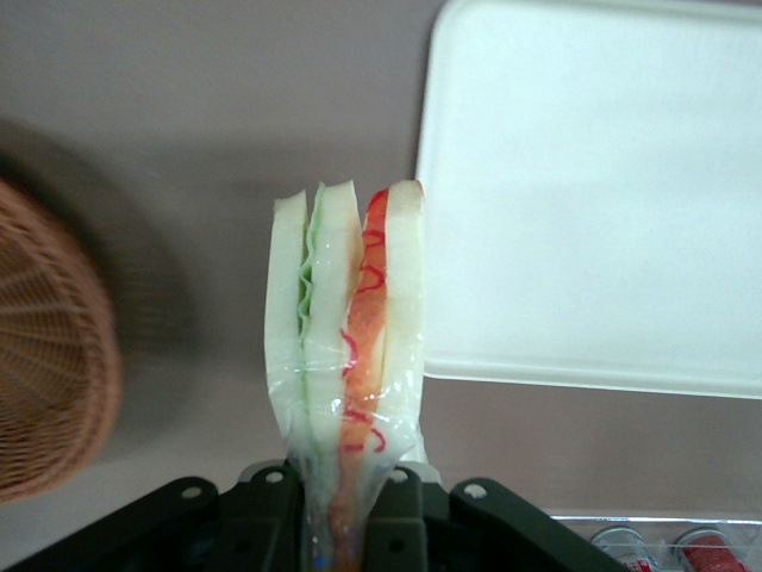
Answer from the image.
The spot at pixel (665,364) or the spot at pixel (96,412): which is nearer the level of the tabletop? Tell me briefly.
The one that's lower is the spot at pixel (665,364).
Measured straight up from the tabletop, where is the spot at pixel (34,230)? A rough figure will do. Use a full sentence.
Relative to the tabletop, the height of the spot at pixel (34,230) is 6 cm.
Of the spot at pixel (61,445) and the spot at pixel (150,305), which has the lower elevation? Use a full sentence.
Of the spot at pixel (61,445) and the spot at pixel (150,305), the spot at pixel (150,305) is lower.
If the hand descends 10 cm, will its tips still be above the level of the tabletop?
yes
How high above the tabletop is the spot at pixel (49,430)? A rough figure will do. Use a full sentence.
Relative to the tabletop, the height of the spot at pixel (49,430) is 2 cm.
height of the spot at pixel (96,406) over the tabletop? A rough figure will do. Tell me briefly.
The spot at pixel (96,406) is 5 cm above the tabletop.
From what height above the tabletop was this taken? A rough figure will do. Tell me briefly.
The lens's height over the tabletop is 32 cm.
